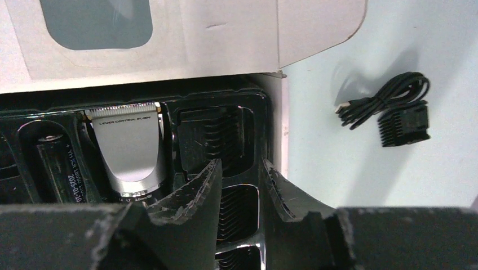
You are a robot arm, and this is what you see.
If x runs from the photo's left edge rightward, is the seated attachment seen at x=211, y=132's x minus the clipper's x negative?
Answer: no
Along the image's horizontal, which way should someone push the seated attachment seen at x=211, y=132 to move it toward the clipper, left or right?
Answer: left
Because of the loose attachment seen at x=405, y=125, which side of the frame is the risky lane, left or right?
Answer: right
